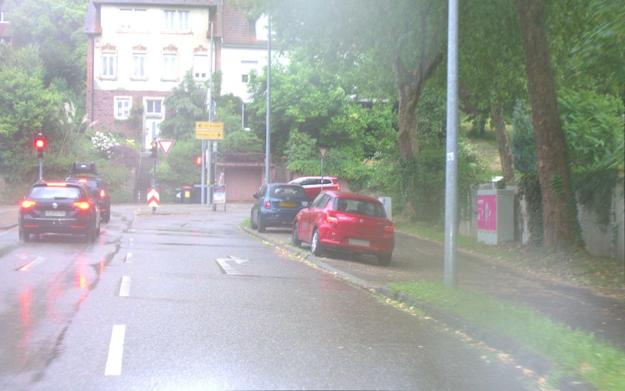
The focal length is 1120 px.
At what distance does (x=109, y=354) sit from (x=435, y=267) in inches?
626

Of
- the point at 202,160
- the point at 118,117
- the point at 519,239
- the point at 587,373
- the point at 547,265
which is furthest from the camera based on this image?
the point at 118,117

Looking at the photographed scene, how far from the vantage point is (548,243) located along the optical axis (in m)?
29.8

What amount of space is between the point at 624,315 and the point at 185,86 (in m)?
61.9

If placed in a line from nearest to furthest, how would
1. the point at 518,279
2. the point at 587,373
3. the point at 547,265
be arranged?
the point at 587,373, the point at 518,279, the point at 547,265

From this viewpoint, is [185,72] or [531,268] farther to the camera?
[185,72]

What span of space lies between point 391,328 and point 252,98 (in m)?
66.6

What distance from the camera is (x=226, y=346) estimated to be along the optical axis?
10528 mm

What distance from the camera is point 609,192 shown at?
25666mm

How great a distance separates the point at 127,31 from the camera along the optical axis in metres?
77.3

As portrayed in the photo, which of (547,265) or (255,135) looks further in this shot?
(255,135)

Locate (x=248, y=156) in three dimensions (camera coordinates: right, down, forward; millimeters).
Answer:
(-4014, -2260, 72439)

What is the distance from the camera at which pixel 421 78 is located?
4066 cm

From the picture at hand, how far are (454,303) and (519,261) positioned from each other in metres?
13.0

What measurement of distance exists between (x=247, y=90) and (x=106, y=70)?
32.4 ft

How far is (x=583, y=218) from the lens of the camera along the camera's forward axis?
24.9m

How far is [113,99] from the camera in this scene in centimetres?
7714

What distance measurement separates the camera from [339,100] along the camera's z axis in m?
72.1

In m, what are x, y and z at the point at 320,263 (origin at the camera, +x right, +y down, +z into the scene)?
(0.20, 1.44, 22.63)

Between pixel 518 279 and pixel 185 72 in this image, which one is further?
pixel 185 72

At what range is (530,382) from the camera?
9.20 m

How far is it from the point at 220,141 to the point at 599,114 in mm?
28824

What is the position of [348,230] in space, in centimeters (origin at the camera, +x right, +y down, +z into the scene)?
(81, 82, 2378)
